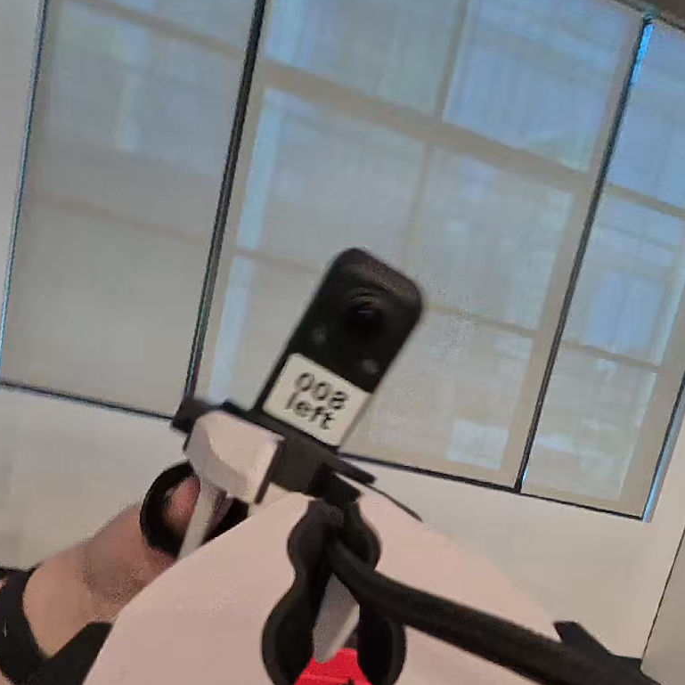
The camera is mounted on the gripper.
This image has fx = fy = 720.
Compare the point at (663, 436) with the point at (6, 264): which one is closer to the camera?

the point at (6, 264)

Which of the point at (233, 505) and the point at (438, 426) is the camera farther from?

the point at (438, 426)

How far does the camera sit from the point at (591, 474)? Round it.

approx. 3.4 m

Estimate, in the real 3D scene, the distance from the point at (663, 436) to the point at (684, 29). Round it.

approx. 1.7 m

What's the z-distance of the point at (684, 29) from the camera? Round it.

approx. 3.5 m

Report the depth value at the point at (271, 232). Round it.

approx. 3.1 m

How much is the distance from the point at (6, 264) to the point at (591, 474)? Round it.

approx. 2.6 m

